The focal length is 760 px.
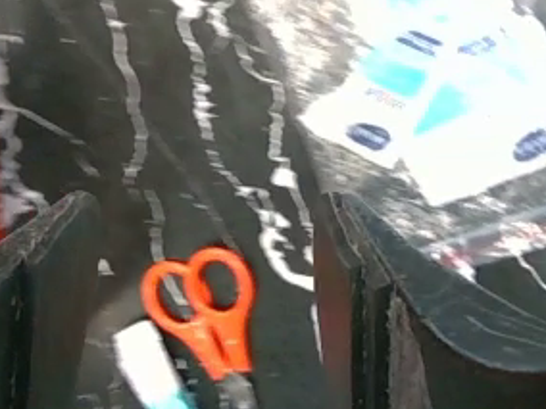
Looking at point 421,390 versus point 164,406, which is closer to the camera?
point 421,390

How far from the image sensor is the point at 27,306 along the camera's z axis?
0.334 feet

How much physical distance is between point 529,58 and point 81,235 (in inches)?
6.23

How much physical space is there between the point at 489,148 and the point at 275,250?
0.081 m

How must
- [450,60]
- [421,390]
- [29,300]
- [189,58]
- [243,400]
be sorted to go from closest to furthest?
[421,390] → [29,300] → [450,60] → [189,58] → [243,400]

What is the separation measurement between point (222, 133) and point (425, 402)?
0.200 metres

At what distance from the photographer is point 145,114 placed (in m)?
0.271

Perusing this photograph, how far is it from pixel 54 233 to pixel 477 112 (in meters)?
0.160

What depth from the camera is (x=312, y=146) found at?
25.8 cm

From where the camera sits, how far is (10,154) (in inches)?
11.38

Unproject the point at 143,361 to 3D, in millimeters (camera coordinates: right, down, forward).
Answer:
(-49, 58, 288)

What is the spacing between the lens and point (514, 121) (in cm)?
23.8

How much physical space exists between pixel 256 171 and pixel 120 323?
82mm

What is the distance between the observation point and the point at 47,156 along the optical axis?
28.5 cm

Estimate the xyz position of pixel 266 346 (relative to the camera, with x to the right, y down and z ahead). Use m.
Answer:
(-0.003, 0.050, 0.279)

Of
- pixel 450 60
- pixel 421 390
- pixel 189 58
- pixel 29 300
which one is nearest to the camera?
pixel 421 390

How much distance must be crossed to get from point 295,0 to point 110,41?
0.229ft

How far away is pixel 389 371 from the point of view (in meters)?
0.090

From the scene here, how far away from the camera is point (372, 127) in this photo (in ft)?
0.819

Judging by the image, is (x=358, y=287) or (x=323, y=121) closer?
(x=358, y=287)

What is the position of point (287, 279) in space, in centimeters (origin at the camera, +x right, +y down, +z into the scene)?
(0.5, 2.6, 27.1)

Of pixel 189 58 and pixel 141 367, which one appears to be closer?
pixel 189 58

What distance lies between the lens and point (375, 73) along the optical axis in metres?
0.245
